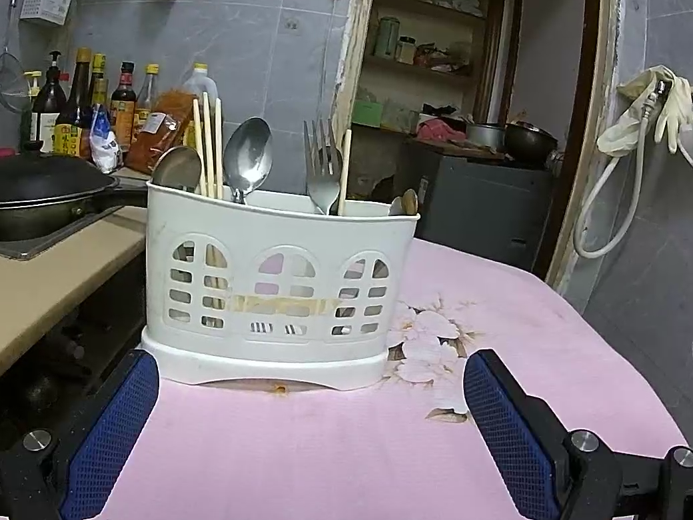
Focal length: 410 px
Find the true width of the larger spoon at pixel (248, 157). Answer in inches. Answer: Probably around 1.4 in.
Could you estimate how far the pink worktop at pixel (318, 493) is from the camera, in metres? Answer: It's roughly 0.189 m from the lens.
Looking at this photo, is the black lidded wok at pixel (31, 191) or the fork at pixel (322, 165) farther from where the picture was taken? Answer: The black lidded wok.
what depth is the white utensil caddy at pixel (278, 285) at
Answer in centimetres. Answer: It's about 25.0 cm away.
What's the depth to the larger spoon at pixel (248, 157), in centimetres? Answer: Its depth is about 29.4 cm.
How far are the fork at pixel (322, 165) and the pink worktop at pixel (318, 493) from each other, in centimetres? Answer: Somewhere around 22.5 cm.
